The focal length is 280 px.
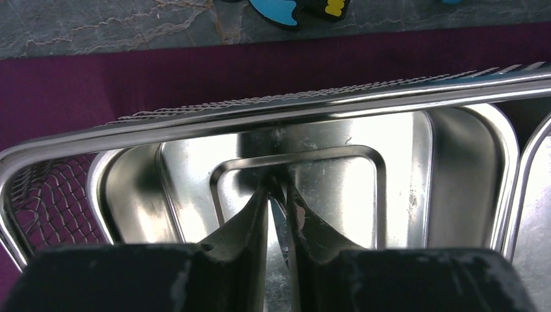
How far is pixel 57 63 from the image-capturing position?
13.7 cm

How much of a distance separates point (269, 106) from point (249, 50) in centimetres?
6.8

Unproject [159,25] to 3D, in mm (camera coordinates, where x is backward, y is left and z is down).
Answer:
(-131, 57, -62)

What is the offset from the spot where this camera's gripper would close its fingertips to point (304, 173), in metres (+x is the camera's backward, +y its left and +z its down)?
(-0.001, -0.015, -0.010)

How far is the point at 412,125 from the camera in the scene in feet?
0.459

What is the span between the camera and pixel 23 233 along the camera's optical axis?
9.6 centimetres

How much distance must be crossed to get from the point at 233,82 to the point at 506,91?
10.8 centimetres

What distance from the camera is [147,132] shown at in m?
0.079

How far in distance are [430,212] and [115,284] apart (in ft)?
0.527

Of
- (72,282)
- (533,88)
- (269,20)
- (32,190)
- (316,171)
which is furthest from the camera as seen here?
(316,171)

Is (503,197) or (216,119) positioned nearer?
(216,119)

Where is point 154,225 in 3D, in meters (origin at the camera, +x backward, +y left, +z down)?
(-0.141, 0.064, 0.035)

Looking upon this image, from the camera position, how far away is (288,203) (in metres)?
0.118

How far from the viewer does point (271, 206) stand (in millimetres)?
156

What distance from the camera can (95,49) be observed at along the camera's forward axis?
136 millimetres

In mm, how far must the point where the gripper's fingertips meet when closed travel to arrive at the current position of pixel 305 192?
17

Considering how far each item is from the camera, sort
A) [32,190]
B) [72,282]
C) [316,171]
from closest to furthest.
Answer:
[72,282] < [32,190] < [316,171]

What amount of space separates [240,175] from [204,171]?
0.019m

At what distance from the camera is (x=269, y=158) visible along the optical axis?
14.8cm

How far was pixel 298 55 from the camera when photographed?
13.5 centimetres

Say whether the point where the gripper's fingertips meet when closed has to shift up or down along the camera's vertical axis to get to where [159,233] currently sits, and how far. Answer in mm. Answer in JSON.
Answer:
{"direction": "down", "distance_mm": 21}

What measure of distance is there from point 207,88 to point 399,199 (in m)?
0.119

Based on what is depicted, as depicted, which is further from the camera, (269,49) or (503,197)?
(269,49)

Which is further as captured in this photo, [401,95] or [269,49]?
[269,49]

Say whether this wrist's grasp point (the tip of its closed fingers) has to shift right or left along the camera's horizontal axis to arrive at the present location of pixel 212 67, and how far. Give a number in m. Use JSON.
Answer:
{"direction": "left", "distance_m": 0.031}

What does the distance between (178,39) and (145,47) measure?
0.017m

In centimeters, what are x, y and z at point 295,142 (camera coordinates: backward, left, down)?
(-14.4, -0.8, -0.8)
